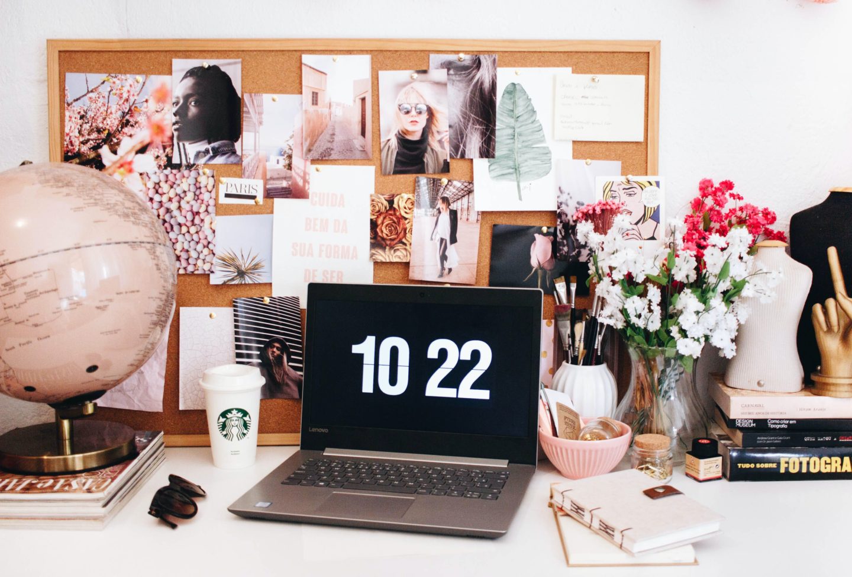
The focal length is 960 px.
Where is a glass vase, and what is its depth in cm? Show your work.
Pixel: (663, 400)
Edges: (638, 346), (684, 460)
Span in pixels = √((684 - 638)² + (460 - 346)²) = 123 px
Real span ≈ 16.6 cm
Depth = focal length · real span / span in pixels = 960 · 16.6 / 123 = 129.6 cm
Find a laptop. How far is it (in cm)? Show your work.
Pixel: (412, 412)
Edges: (269, 519), (540, 301)
Span in pixels = √((540 - 269)² + (519 - 301)²) = 348 px
Real span ≈ 47.3 cm
Depth = focal length · real span / span in pixels = 960 · 47.3 / 348 = 130.5 cm
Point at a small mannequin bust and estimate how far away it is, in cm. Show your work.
Pixel: (773, 327)
Edges: (761, 389), (784, 242)
Span in pixels = √((784 - 761)² + (389 - 242)²) = 149 px
Real span ≈ 20.1 cm
Depth = focal length · real span / span in pixels = 960 · 20.1 / 149 = 129.5 cm
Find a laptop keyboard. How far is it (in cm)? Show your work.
Pixel: (400, 479)
Edges: (284, 479), (504, 484)
Span in pixels = √((504 - 284)² + (484 - 479)²) = 220 px
Real span ≈ 28.1 cm
Depth = focal length · real span / span in pixels = 960 · 28.1 / 220 = 122.6 cm
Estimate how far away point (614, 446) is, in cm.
123.7
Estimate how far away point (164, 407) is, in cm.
143.8
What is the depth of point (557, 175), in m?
1.405
